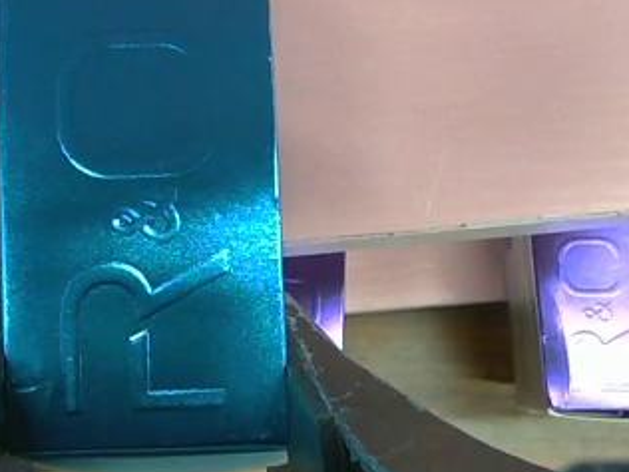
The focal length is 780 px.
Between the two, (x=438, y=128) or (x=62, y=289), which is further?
(x=438, y=128)

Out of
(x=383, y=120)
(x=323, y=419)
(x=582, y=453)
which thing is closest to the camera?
(x=323, y=419)

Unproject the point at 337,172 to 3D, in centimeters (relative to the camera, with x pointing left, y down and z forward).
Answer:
(-0.4, -1.4, 16.7)

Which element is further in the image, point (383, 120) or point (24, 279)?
point (383, 120)

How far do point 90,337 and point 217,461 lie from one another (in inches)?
0.98

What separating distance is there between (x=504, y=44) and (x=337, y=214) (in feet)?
0.176

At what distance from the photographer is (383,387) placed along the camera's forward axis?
9.9 cm

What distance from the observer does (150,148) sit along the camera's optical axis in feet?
0.348

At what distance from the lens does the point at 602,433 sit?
0.356 m

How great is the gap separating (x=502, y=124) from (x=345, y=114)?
33 mm

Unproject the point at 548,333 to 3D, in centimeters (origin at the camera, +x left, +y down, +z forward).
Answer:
(-8.0, 3.3, 28.7)

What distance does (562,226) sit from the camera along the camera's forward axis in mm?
175

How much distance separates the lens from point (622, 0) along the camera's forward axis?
180mm

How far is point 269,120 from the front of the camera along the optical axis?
0.356 feet

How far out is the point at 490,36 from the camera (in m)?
0.176

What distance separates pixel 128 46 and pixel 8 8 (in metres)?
0.019

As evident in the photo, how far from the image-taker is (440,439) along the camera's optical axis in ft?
0.273

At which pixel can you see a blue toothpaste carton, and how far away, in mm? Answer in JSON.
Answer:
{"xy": [132, 72], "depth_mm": 106}
